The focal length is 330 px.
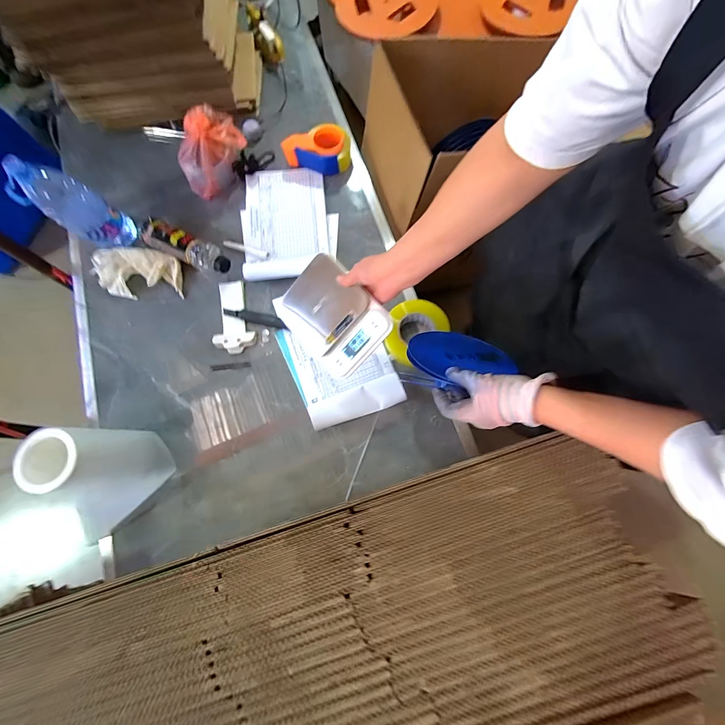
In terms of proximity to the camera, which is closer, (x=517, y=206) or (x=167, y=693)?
(x=517, y=206)

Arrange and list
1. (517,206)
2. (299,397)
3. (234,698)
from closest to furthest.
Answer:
(517,206) < (234,698) < (299,397)

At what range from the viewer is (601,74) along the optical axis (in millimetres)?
212

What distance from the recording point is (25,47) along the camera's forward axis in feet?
2.337

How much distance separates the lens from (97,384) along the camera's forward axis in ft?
2.497

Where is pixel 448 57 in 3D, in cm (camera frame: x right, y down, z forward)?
(21.0, -74.4, 79.9)

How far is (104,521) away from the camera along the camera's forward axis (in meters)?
0.642

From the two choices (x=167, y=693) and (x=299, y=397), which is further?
(x=299, y=397)

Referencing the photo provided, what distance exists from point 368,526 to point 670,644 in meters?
0.387

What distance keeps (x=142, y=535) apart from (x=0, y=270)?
4.213 feet

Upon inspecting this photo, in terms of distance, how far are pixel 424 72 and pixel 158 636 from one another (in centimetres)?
119.4

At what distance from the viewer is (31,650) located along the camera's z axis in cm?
41.5

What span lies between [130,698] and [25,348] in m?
2.005

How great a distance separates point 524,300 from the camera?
613 millimetres

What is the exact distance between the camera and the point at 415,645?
0.405m

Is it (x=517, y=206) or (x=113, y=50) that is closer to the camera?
(x=517, y=206)

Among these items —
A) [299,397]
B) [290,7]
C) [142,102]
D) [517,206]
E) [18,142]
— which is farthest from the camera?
[18,142]

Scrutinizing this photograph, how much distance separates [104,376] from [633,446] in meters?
0.968

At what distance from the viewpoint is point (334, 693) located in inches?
15.52

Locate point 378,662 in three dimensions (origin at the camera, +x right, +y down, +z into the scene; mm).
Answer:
(20, 369, 403)

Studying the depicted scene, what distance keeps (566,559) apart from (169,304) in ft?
2.984

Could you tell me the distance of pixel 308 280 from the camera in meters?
0.586

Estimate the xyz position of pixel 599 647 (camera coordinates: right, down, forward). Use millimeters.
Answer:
(288, 346, 398)
